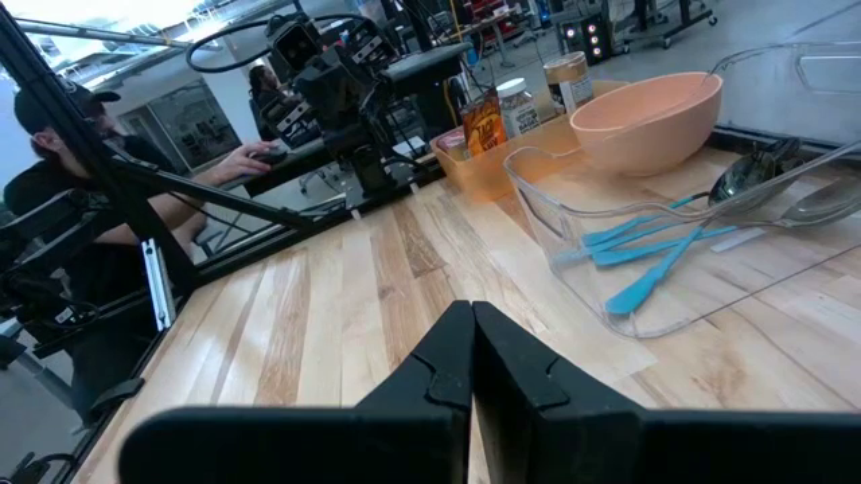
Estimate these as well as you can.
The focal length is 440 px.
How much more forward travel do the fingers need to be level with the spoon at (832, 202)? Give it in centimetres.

22.3 centimetres

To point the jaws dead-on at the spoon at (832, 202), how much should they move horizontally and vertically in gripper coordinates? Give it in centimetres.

29.3 centimetres to the right / 3.0 centimetres down

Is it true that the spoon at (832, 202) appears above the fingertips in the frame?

yes

